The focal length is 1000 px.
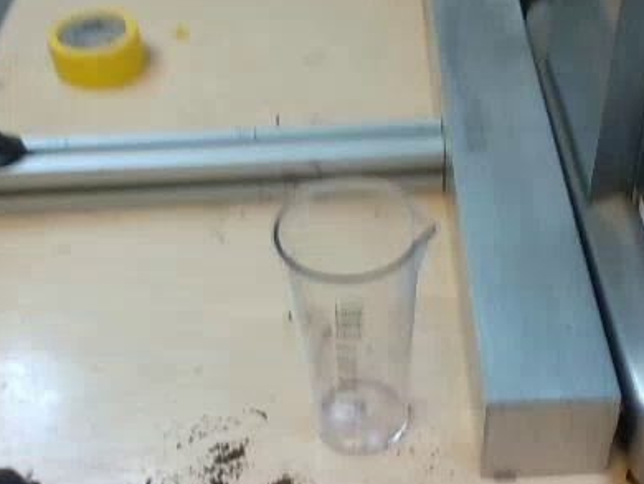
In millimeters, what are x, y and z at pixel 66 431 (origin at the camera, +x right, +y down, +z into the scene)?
(-111, 83, 440)

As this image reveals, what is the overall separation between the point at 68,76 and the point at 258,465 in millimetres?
321

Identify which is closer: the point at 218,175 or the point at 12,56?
the point at 218,175

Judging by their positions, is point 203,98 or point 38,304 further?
point 203,98

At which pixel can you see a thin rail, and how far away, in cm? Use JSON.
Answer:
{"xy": [197, 157], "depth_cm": 54.0}

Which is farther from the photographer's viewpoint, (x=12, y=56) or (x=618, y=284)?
(x=12, y=56)

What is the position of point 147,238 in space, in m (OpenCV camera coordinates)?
(-0.090, -0.001, 0.529)

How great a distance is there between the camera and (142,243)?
0.53m

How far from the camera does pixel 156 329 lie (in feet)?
1.58

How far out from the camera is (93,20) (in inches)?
25.57

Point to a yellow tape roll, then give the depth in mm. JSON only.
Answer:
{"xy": [96, 47], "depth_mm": 628}

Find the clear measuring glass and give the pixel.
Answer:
(349,317)

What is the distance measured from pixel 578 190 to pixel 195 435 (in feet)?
0.67

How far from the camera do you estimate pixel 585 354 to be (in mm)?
383

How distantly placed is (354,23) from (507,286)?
31.0 centimetres

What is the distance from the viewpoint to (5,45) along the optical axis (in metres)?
0.68

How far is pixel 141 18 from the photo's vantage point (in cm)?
69.2

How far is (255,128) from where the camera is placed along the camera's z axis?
1.831ft

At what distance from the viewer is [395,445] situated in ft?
1.38

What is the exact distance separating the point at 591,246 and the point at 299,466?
0.511 feet
